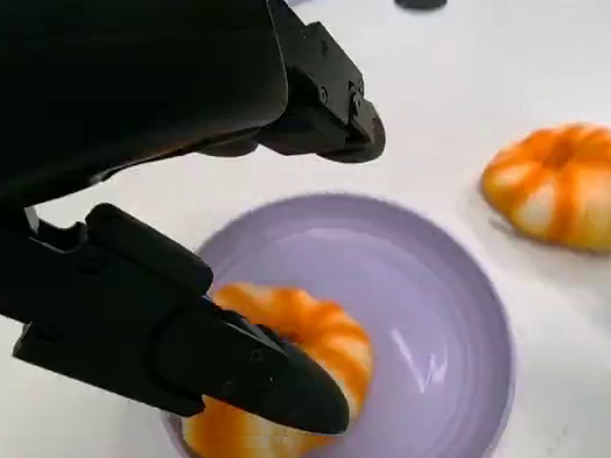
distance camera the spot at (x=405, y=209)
0.299 m
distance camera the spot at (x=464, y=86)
0.394 m
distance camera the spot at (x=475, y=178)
0.339 m
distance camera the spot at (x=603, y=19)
0.433 m
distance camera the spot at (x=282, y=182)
0.348 m
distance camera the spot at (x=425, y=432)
0.239 m
